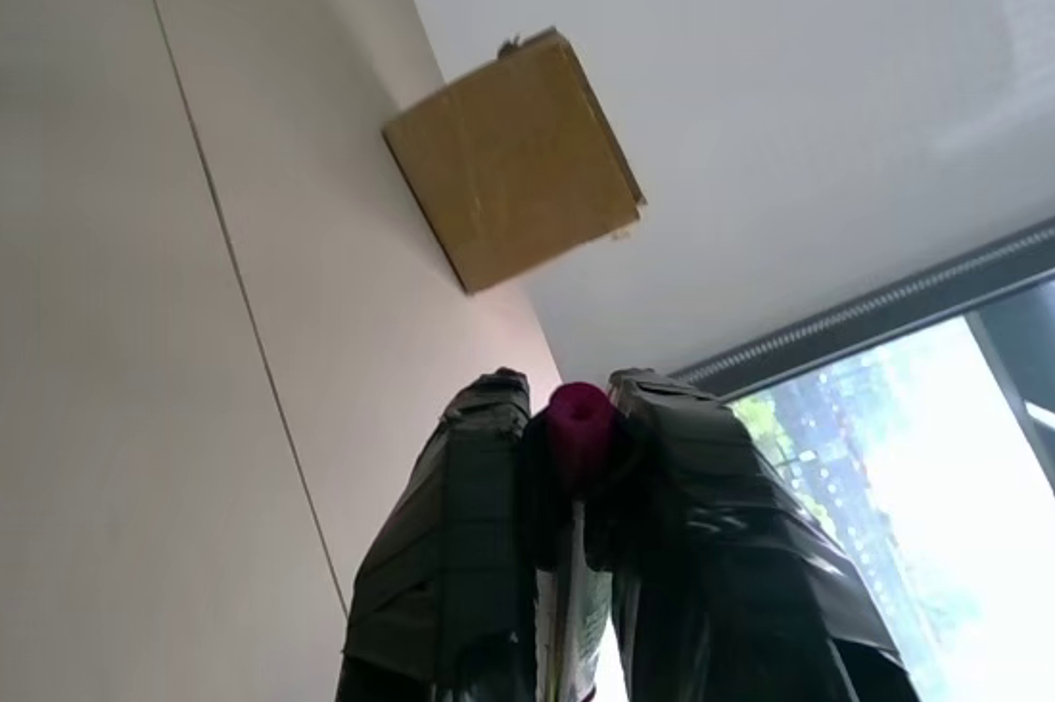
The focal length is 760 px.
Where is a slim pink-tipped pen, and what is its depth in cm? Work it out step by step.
Pixel: (576, 432)
Opposite edges: (574, 382), (591, 484)
Span in pixels = sqrt((591 - 574)^2 + (484 - 382)^2) = 103 px
Physical span ≈ 1.1 cm
Distance from the camera = focal length * physical span / span in pixels = 760 * 1.1 / 103 = 8.1 cm
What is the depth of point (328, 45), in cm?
53.8
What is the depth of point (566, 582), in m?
0.09
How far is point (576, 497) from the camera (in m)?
0.08
